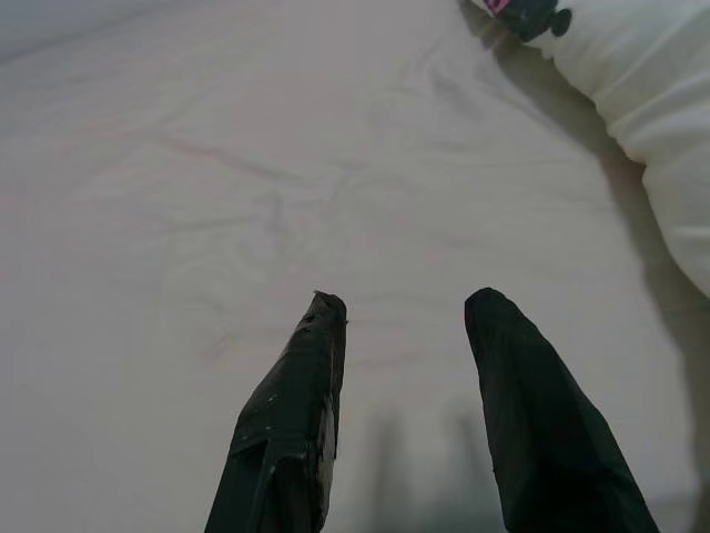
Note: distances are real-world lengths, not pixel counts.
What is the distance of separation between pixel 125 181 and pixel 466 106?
0.343 meters

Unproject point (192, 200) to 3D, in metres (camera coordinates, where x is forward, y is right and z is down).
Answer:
(0.410, -0.152, -0.058)

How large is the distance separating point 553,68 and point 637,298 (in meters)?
0.229

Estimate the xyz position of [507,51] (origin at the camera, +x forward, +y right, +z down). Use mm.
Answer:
(412, 134, -194)

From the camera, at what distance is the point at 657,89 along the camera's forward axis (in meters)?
0.254

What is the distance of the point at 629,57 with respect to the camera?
264 mm

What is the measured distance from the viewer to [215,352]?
11.75 inches

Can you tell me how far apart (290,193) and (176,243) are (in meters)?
0.104

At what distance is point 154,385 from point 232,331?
0.060m

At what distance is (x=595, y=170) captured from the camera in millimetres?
305

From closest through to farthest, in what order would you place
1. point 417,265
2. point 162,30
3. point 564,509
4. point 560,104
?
1. point 564,509
2. point 417,265
3. point 560,104
4. point 162,30

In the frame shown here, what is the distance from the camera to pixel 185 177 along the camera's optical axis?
438mm

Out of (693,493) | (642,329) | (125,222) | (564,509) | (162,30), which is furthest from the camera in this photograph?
(162,30)

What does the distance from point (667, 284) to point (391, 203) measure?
18.1 centimetres

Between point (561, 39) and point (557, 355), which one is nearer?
point (557, 355)

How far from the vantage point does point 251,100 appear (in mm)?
496

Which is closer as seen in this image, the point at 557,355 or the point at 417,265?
the point at 557,355

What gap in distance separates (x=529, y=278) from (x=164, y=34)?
77.9 cm

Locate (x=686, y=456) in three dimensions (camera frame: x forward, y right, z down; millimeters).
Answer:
(198, 143, 84)

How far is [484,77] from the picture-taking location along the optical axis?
1.317 feet

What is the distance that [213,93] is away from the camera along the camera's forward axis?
530mm

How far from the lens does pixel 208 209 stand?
395 millimetres

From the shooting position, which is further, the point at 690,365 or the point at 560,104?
the point at 560,104
